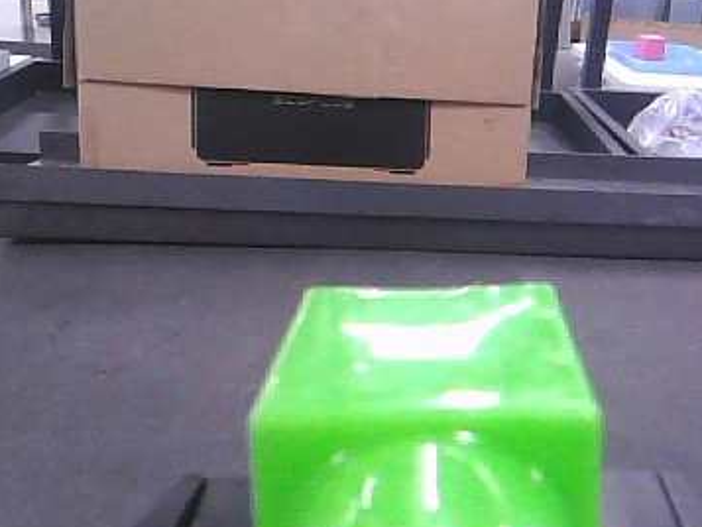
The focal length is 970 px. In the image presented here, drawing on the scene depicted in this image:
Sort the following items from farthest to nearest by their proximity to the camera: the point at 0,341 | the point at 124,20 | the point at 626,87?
the point at 626,87 > the point at 124,20 > the point at 0,341

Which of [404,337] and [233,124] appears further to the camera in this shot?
[233,124]

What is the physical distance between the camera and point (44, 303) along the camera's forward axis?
869 millimetres

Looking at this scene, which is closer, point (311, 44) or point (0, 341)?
point (0, 341)

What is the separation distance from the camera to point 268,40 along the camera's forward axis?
941mm

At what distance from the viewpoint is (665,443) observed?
27.26 inches

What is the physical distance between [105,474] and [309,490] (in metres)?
0.58

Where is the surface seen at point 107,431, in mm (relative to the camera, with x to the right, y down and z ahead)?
(-166, 116, 682)

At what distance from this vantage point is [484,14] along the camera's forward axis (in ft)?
3.10

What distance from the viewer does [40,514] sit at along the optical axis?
60.0 cm

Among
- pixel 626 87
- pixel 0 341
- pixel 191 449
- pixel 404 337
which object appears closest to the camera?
pixel 404 337

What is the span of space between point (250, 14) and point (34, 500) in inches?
20.01

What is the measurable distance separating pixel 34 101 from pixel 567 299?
1.13 metres

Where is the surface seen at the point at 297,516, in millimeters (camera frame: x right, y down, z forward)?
(-5, 22, 87)

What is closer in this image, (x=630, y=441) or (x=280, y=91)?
(x=630, y=441)

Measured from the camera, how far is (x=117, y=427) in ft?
2.26

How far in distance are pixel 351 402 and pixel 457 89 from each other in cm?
89.9

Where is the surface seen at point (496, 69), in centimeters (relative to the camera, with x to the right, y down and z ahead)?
(14.6, -19.4, 96.1)

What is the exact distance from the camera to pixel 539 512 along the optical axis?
0.276 ft

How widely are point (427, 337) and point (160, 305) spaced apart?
2.586 ft

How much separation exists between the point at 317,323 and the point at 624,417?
65.9cm

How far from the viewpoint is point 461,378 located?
0.09 m

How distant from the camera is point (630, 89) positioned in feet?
6.70
